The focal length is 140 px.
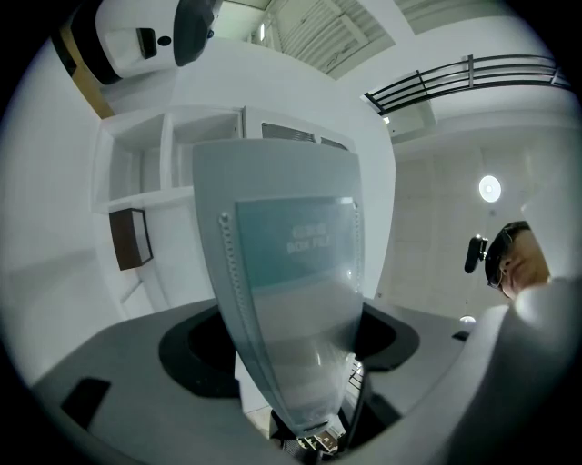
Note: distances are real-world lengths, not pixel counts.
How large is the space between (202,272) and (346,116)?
1.671 m

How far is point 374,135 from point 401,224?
309.2cm

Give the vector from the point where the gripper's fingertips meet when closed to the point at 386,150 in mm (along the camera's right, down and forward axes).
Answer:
(1335, -1200, 1457)

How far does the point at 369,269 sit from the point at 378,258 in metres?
0.258

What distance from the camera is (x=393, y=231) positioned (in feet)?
11.705

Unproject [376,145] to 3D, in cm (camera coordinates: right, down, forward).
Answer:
(103.3, -104.2, 137.2)

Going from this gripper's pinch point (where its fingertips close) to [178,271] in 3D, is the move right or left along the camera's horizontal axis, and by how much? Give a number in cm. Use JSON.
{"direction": "left", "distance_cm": 49.4}

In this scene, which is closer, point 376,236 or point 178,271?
point 178,271

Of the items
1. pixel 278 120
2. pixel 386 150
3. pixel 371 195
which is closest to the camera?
pixel 278 120

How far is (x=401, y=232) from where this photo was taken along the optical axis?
3.386 m

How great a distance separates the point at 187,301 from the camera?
1.632 feet

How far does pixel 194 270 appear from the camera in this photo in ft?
1.716

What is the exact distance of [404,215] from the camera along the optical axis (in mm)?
3247

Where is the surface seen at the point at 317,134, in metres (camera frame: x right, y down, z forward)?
(0.115, -0.426, 0.532)

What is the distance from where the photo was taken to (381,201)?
4.828ft

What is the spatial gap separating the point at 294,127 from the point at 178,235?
64.8 centimetres

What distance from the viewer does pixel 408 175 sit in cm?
292.2

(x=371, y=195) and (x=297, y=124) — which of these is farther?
(x=371, y=195)

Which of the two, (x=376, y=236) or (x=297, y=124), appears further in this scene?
(x=376, y=236)

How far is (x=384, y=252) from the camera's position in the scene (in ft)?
5.371

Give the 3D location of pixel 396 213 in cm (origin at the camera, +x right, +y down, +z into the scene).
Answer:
(304.6, -48.1, 340.1)

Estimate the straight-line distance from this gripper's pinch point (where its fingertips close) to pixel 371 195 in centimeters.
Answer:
151.7

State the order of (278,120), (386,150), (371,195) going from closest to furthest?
1. (278,120)
2. (371,195)
3. (386,150)

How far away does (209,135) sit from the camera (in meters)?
0.445

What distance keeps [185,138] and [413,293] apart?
5.443 m

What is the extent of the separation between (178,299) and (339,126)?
1.600m
